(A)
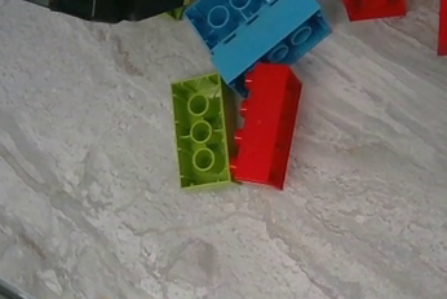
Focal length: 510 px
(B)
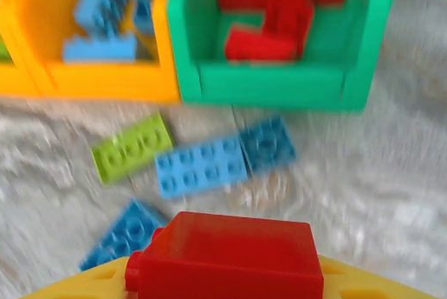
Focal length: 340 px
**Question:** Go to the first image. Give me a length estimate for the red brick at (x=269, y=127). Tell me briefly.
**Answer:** From one end to the other, the red brick at (x=269, y=127) is roughly 6.4 cm.

